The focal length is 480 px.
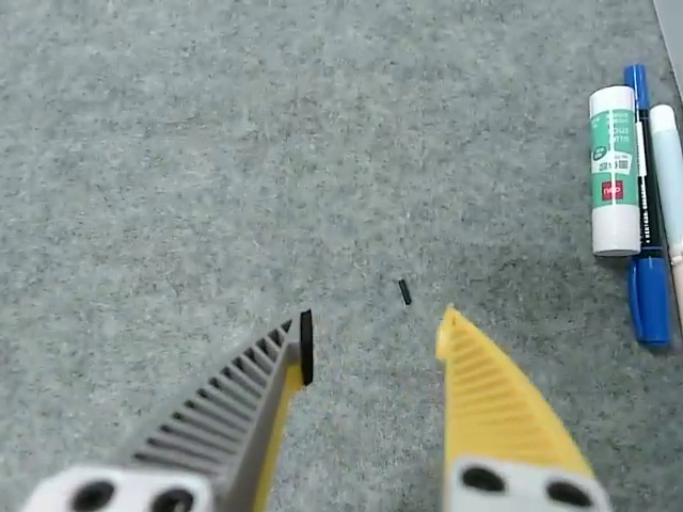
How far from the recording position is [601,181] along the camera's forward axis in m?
0.230

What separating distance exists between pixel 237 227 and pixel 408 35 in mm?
139

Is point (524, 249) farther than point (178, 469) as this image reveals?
Yes

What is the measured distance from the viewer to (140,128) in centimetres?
26.9

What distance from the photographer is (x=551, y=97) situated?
253 mm

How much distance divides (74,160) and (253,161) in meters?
0.101

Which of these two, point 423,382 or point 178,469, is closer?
point 178,469

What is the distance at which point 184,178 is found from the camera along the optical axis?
10.33 inches

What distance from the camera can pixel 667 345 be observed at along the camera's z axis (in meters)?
0.229

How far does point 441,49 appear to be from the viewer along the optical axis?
0.859ft

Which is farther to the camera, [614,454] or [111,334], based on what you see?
[111,334]

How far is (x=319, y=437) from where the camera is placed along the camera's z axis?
0.774 feet

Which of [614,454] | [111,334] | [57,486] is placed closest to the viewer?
[57,486]

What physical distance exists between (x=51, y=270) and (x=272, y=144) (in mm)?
136

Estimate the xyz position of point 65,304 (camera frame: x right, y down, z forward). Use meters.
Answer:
(-0.139, 0.029, 0.256)

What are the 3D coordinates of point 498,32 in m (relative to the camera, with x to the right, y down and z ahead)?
(0.090, -0.116, 0.261)

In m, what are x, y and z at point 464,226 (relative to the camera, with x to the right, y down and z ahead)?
(0.068, -0.012, 0.246)

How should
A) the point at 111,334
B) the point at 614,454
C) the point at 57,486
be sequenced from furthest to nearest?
1. the point at 111,334
2. the point at 614,454
3. the point at 57,486

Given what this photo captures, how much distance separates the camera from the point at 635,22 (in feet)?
0.838

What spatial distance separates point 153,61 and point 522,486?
27.7 centimetres

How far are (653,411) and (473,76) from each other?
0.611ft

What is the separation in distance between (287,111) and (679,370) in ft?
0.761

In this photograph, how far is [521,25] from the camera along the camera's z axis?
26.0 centimetres
